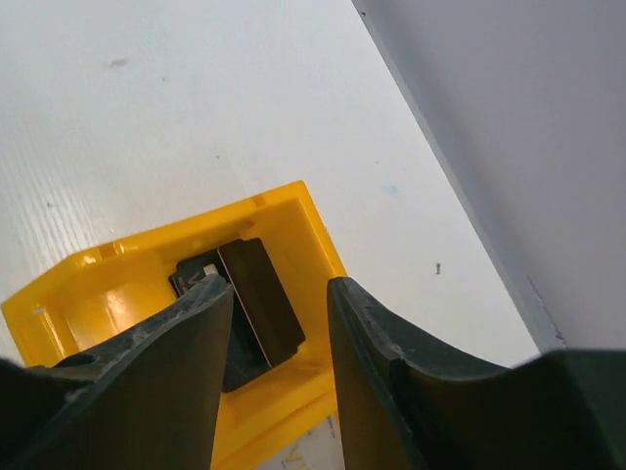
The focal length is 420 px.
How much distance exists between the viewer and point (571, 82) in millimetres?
363

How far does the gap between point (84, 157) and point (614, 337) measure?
481 mm

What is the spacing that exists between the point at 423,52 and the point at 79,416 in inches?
19.28

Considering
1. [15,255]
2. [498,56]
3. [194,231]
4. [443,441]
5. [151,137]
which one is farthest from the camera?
[498,56]

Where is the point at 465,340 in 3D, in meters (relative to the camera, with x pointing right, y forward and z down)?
(0.141, 0.401, 0.098)

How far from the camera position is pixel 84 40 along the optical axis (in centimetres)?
30.7

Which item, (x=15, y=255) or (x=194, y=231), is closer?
(x=194, y=231)

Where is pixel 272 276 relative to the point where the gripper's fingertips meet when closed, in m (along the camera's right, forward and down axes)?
(-0.017, 0.154, 0.012)

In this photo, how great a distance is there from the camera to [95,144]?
290 mm

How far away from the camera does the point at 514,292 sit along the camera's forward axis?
451 millimetres

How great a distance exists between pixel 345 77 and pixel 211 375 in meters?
0.373

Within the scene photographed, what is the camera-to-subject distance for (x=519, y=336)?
43.7 centimetres

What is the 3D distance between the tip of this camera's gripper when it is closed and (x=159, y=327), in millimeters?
62

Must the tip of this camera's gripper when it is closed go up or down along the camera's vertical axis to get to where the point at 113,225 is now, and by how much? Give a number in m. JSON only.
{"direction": "up", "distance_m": 0.024}

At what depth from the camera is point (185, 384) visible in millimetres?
85

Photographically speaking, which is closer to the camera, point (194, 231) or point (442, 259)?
point (194, 231)

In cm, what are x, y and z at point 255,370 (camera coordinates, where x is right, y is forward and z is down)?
(-3.9, 28.3, 9.1)

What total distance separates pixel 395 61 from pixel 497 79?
114 mm

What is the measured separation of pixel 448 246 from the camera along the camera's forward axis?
1.396 ft

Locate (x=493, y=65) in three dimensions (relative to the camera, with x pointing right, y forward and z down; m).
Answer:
(0.170, 0.408, -0.161)

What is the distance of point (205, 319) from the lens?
0.106 metres

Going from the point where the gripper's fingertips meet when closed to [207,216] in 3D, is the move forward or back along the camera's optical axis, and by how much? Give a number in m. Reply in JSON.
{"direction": "forward", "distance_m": 0.084}

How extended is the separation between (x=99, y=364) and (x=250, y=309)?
22.7cm

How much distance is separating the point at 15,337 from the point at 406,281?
299 millimetres

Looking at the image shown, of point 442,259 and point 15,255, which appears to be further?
point 442,259

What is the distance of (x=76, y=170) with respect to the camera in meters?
0.279

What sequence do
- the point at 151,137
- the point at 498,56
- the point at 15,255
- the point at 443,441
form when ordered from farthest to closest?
the point at 498,56 → the point at 151,137 → the point at 15,255 → the point at 443,441
